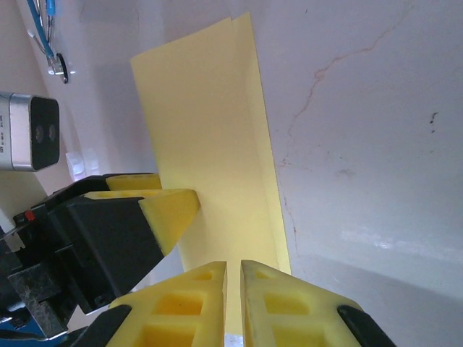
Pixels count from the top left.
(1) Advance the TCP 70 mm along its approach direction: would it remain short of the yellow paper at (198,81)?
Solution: Yes
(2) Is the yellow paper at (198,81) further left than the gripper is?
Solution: Yes
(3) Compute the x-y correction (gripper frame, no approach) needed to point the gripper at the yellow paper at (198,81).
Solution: Left 22 mm, up 45 mm
